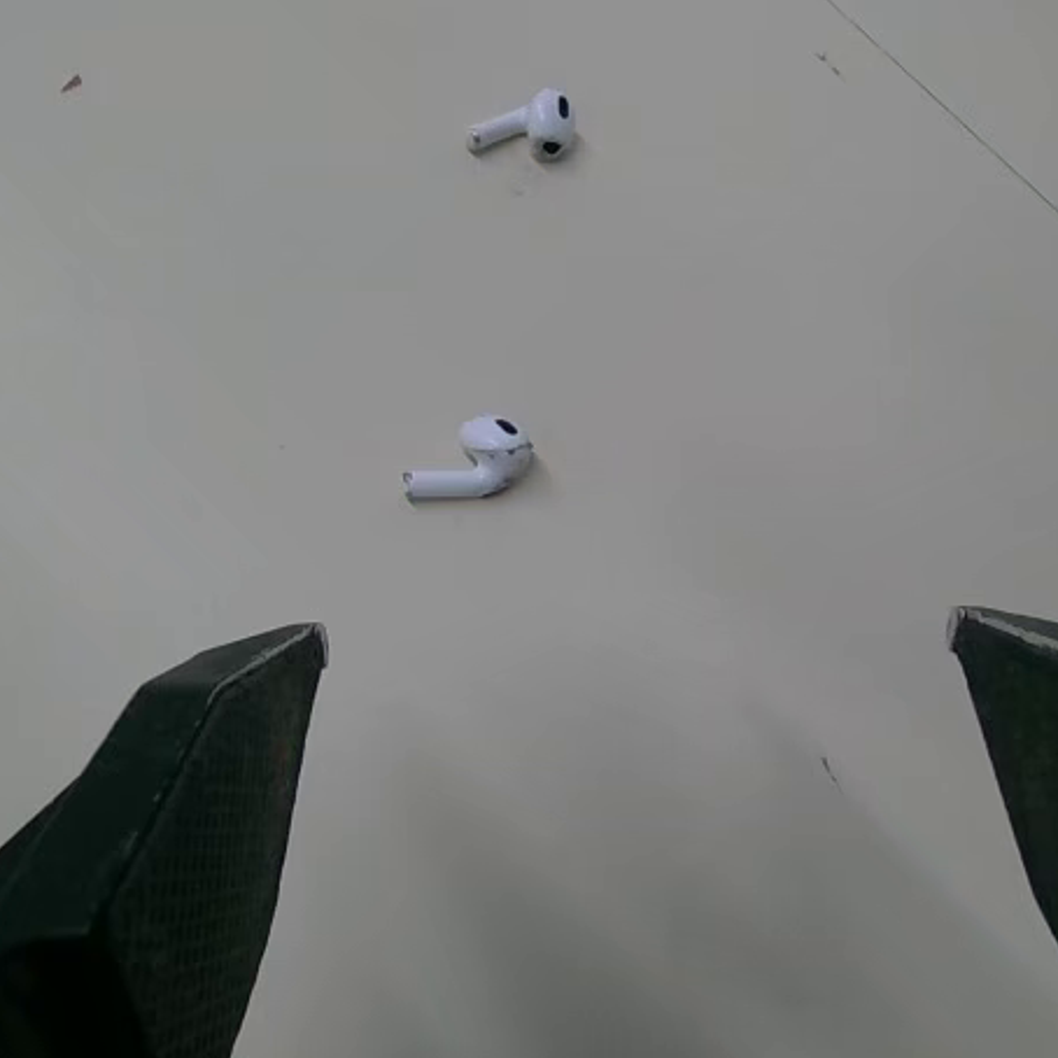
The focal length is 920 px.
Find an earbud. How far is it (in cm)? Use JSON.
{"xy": [497, 446], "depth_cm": 20.0}
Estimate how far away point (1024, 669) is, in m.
0.088
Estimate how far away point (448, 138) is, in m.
0.251
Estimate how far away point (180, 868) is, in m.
0.065
